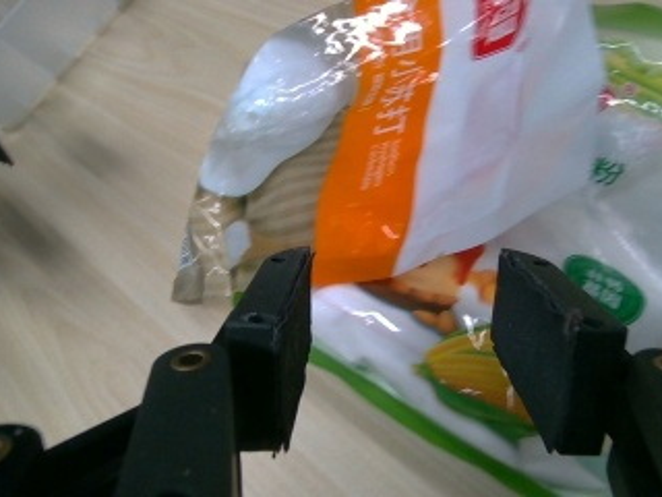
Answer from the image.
I'm trying to figure out if the orange-and-white bag near (439, 133) or the spot at pixel (303, 121) is closer to the camera. Which? Answer in a sentence.
=> Between the orange-and-white bag near (439, 133) and the spot at pixel (303, 121), the lens is nearest to the orange-and-white bag near (439, 133).
For the spot at pixel (394, 348) and the spot at pixel (505, 326), which is farther from the camera? Answer in a sentence.
=> As for the spot at pixel (394, 348) and the spot at pixel (505, 326), the farther away is the spot at pixel (394, 348).
I wonder if the spot at pixel (315, 83) is further away from the camera than the spot at pixel (85, 371).
=> No
I want to know how far the spot at pixel (48, 295) is from the camera. (in centimeters) Answer in a sentence.
=> The camera sees the spot at pixel (48, 295) at a depth of 27.4cm.
Tell me how far into the scene the spot at pixel (145, 299) sits, measured from the camera. (in centimeters) Answer in a sentence.
=> The depth of the spot at pixel (145, 299) is 24.4cm.
Now find how far the spot at pixel (505, 326) is from the orange-and-white bag near (439, 133). (in centimeters) Answer in a sentence.
=> Between the orange-and-white bag near (439, 133) and the spot at pixel (505, 326), the distance is 8.3cm.
